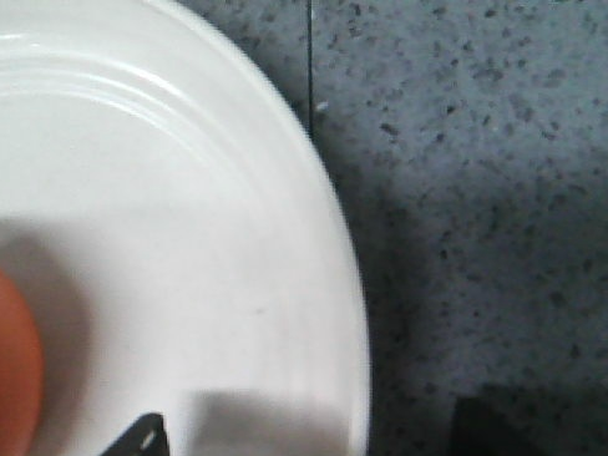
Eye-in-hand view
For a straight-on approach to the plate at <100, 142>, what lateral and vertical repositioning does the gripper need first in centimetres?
left: 5.5 and up: 5.0
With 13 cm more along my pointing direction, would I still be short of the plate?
Nope
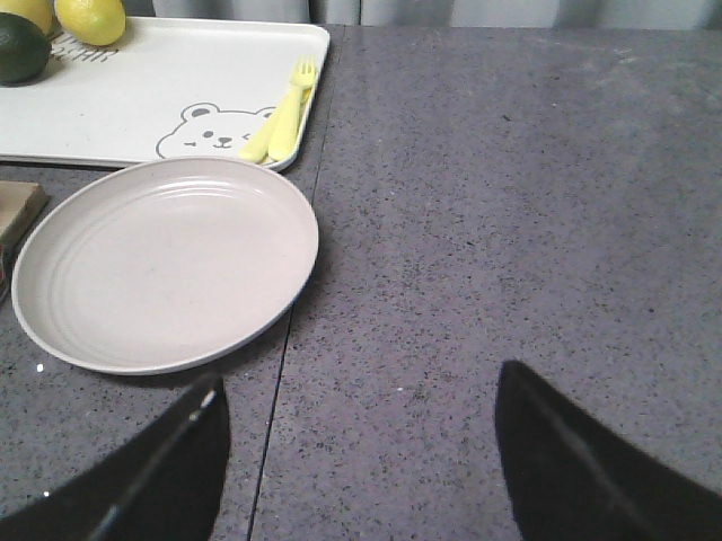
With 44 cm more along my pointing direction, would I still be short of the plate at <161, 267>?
Nope
